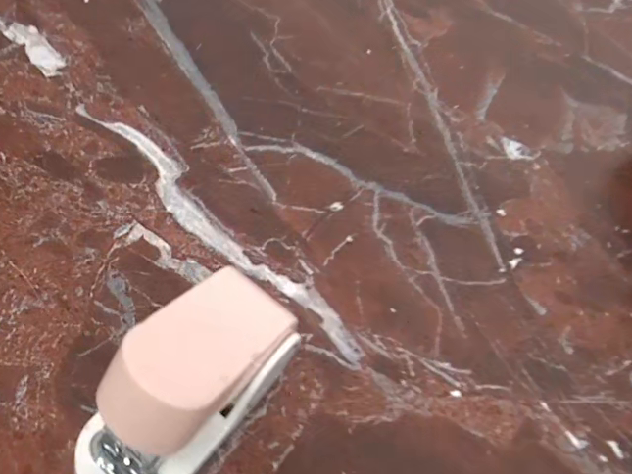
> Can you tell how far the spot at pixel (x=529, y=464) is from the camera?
It's 20.5 centimetres away.
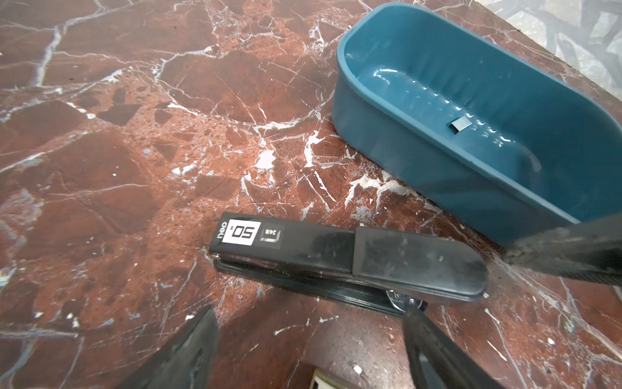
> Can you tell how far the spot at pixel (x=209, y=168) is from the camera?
It's 18.1 centimetres away.
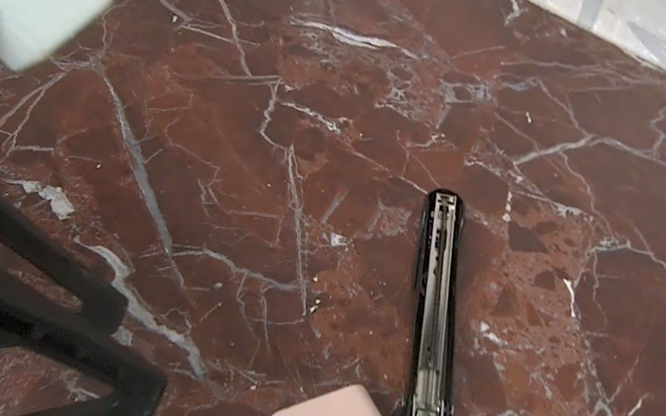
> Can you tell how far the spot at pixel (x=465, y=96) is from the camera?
It's 47.9 centimetres away.
